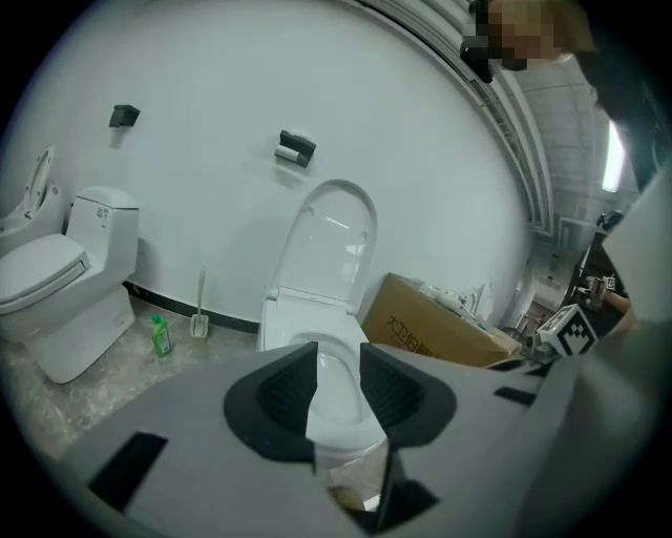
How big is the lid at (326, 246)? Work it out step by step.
Actual size ≈ 48.1 cm
Edge pixels: (315, 294), (342, 180)
Apparent size = √((342 − 315)² + (294 − 180)²) = 117 px
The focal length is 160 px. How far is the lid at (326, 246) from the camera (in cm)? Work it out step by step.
Distance = focal length × actual size ÷ apparent size = 160 × 48.1 ÷ 117 = 65.8 cm
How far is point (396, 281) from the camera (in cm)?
95.0
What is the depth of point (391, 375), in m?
0.075
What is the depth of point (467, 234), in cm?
120.4
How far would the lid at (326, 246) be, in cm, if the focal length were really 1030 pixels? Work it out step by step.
Distance = focal length × actual size ÷ apparent size = 1030 × 48.1 ÷ 117 = 423.4 cm
